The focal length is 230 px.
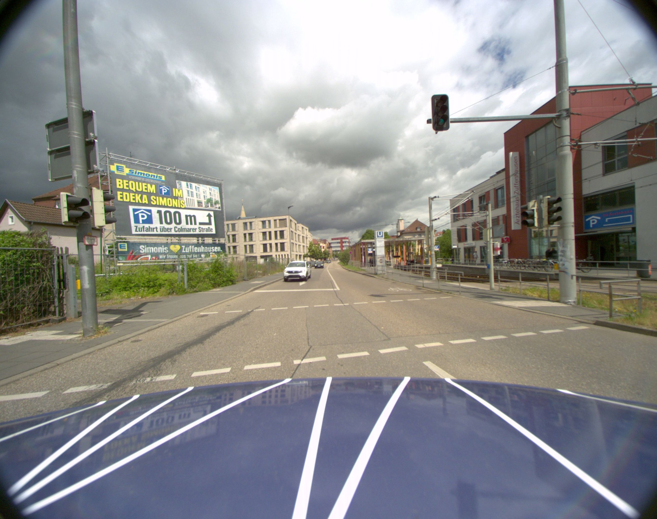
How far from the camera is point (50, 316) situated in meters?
6.11

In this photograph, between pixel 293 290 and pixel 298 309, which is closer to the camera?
pixel 298 309

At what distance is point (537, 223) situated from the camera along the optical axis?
6868mm

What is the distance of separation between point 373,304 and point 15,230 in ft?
89.0

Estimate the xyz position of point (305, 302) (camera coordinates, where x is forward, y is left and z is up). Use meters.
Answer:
(9.19, 0.97, -1.60)

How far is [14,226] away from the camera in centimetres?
1739

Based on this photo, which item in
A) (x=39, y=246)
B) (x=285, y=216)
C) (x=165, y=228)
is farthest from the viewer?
(x=285, y=216)

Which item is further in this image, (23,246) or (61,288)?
(61,288)

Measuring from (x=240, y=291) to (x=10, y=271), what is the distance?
24.6 ft

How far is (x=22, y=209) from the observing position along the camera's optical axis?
1752 centimetres

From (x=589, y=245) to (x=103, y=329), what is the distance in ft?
107

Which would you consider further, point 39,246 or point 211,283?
point 211,283

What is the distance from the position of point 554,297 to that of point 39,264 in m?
15.2

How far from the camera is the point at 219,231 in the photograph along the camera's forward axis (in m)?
16.5

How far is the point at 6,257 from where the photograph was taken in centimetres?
540

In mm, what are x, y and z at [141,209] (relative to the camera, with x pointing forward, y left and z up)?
(13055, 10630, 2970)

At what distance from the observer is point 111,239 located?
27059 millimetres

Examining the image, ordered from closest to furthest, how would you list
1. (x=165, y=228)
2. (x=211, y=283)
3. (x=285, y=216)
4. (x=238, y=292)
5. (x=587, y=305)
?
(x=587, y=305), (x=238, y=292), (x=211, y=283), (x=165, y=228), (x=285, y=216)

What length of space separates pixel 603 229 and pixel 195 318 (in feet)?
99.2

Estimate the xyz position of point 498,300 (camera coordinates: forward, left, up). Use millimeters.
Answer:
(8504, -6237, -1414)

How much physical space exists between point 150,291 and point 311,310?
7.90 meters

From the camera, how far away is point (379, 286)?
44.5 feet

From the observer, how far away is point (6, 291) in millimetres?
5306
